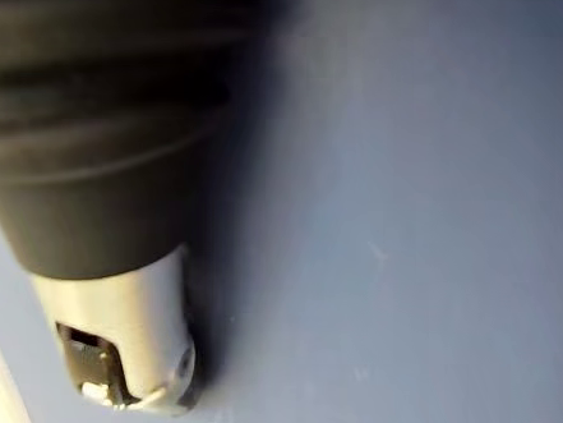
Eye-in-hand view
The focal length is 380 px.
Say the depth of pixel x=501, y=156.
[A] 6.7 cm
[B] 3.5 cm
[A] 6.7 cm
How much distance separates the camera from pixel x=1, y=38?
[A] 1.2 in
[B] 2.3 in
[B] 2.3 in
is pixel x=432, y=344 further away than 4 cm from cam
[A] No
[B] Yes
[B] Yes
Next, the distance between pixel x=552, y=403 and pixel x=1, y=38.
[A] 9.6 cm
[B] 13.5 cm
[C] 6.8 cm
[B] 13.5 cm
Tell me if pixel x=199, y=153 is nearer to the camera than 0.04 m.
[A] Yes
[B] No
[B] No
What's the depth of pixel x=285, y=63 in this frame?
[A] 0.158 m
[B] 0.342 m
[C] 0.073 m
[C] 0.073 m
